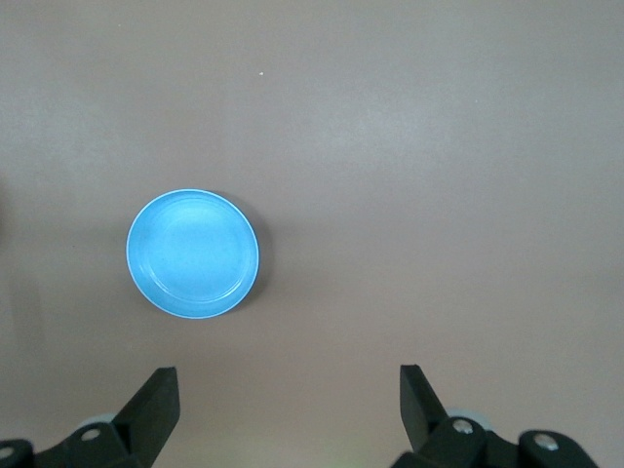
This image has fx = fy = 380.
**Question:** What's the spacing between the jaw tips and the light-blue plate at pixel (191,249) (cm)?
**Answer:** 44.5 cm

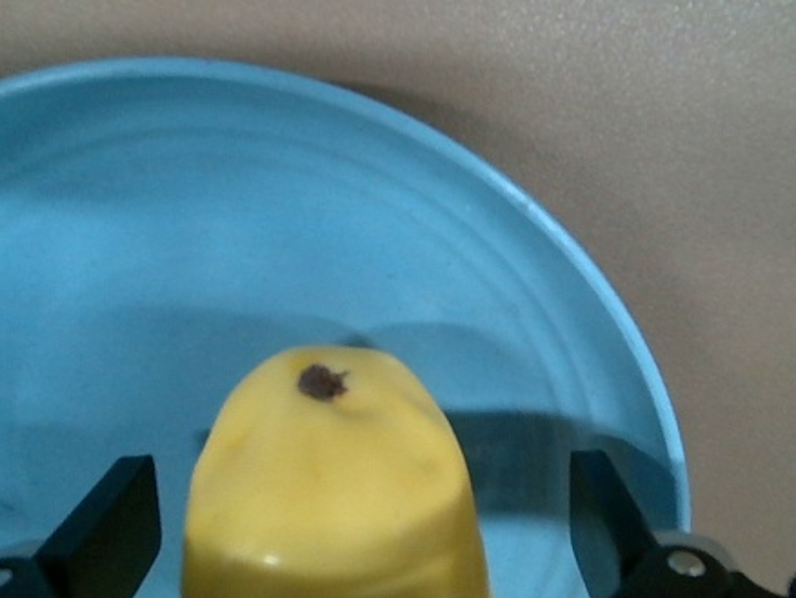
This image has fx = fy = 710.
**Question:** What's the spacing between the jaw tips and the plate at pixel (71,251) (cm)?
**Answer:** 8.3 cm

